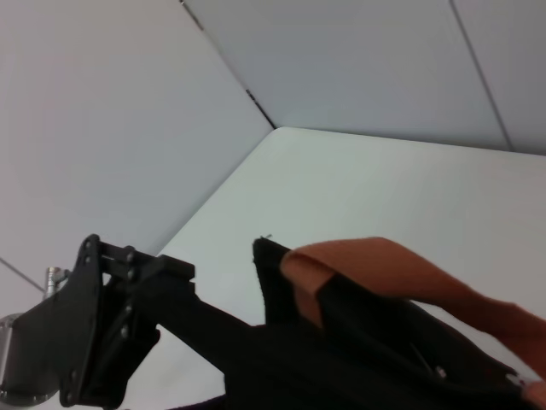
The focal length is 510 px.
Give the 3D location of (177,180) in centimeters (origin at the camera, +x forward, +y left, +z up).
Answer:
(76.9, 15.0, 3.8)

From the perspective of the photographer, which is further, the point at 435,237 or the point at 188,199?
the point at 188,199

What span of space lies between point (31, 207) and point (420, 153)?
1.582ft

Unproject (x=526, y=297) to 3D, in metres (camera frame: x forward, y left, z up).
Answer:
(0.357, -0.170, -0.063)

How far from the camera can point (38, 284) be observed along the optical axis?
0.691m

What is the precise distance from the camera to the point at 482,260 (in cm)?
40.1

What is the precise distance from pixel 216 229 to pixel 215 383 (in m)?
0.235

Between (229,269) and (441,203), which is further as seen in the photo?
(229,269)

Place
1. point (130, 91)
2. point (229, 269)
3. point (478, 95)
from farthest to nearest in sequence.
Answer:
point (130, 91) > point (229, 269) > point (478, 95)

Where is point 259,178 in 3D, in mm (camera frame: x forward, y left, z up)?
(724, 27, 38)

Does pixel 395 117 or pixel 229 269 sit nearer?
pixel 395 117

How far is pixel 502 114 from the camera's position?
420 mm

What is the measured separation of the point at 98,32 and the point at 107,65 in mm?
41

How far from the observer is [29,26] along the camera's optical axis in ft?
2.034

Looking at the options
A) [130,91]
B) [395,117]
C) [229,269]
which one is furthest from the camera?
[130,91]

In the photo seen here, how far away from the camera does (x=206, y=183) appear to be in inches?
31.37

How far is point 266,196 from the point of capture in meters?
0.681

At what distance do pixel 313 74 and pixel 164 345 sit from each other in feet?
1.176

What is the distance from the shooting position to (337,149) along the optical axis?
65.5 centimetres

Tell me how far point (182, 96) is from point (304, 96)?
195mm

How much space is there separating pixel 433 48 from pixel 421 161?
0.466 feet

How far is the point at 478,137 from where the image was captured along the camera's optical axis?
1.548 ft

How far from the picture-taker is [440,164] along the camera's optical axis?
1.657 feet
